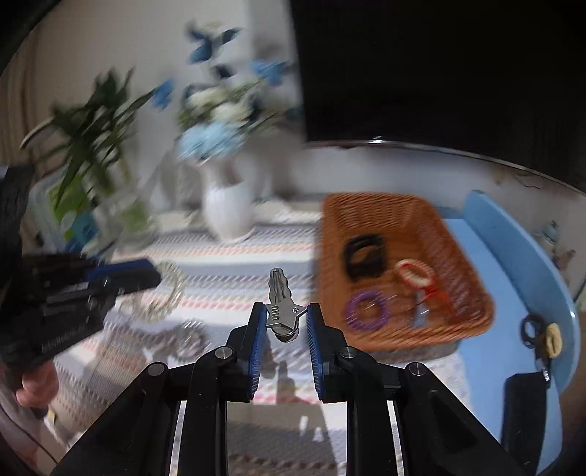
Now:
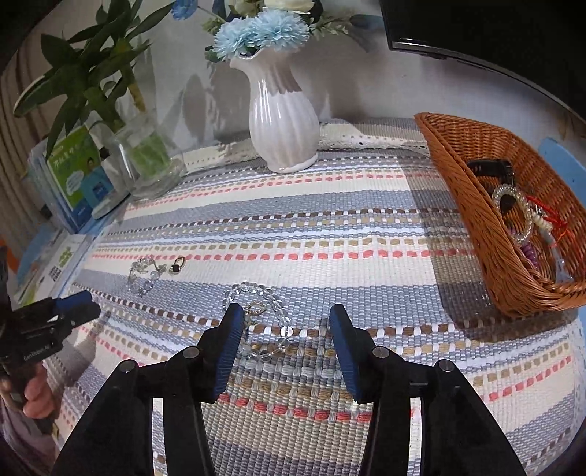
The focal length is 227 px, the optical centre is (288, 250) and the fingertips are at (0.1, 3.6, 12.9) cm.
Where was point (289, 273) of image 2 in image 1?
[223, 317]
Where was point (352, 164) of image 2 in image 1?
[277, 237]
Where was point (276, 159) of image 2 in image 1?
[222, 234]
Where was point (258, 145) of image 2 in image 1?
[210, 223]
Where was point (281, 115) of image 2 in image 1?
[225, 203]
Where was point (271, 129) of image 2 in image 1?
[218, 213]
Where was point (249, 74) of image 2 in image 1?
[202, 172]
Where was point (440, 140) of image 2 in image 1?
[337, 218]
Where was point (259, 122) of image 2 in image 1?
[210, 207]
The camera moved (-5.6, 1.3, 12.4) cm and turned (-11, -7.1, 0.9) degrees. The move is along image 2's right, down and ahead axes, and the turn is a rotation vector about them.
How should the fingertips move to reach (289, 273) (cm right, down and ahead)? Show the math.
In image 1: (223, 317)
Lens distortion: too large to triangulate
Depth ≈ 18.4 cm
Right of the camera = (x - centre x) · depth / focal length = (289 - 288) · 18.4 / 227 = 0.1 cm
Down from the camera = (y - centre y) · depth / focal length = (273 - 250) · 18.4 / 227 = 1.9 cm
From the fingertips = (right, down, depth) - fingertips = (0.1, 1.9, 18.4) - (0.1, 3.6, 12.9) = (0.0, -1.7, 5.5) cm
Would the fingertips close on that exact spot? no
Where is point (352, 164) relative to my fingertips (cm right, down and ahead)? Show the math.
In image 1: (277, 237)
Lens distortion: too large to triangulate
Depth ≈ 28.2 cm
Right of the camera ≈ 8.6 cm
Down from the camera ≈ -11.6 cm
From the fingertips = (right, down, depth) - fingertips = (8.6, -11.6, 28.2) - (0.1, 3.6, 12.9) = (8.5, -15.2, 15.3) cm
Would the fingertips close on that exact spot? no
